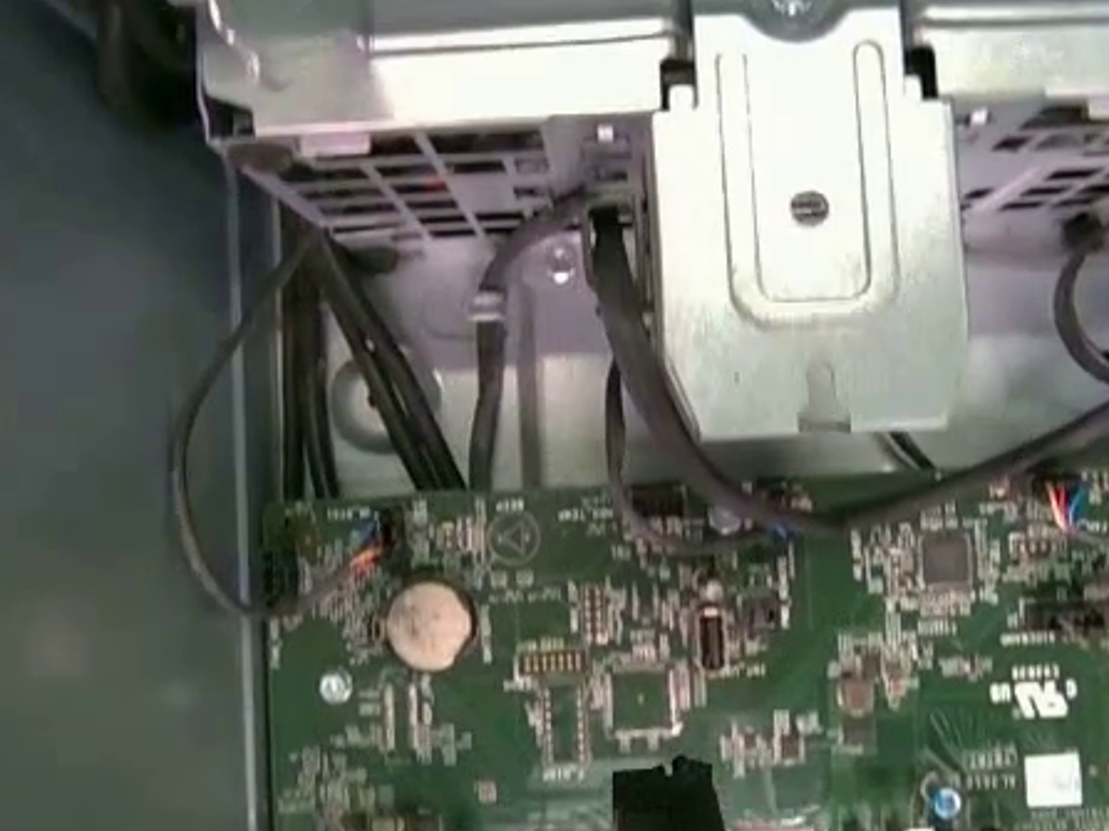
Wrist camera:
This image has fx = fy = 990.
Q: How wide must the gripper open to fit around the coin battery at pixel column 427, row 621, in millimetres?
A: 20 millimetres.
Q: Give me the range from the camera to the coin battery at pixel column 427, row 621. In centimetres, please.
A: 22.8 centimetres.
